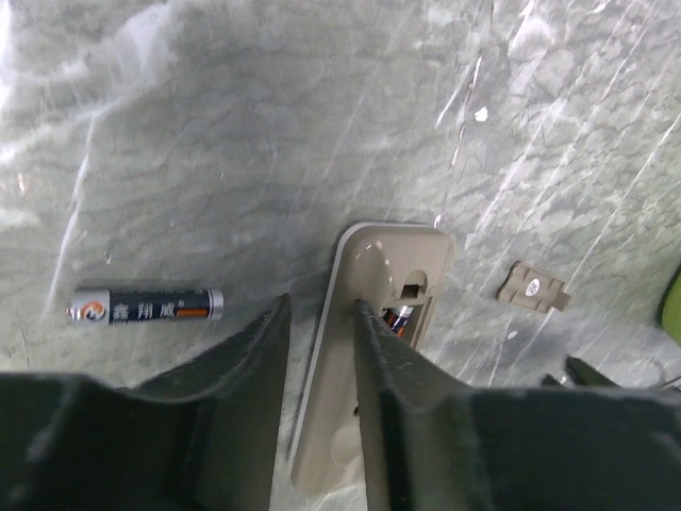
The camera is separated from the table at (214, 128) by 11.9 cm.
Of the spot at (33, 193) and the spot at (618, 162), the lower depth value goes to the spot at (33, 193).
Taking the spot at (611, 430) as the reference, the spot at (462, 264) is farther away by 16.7 cm.
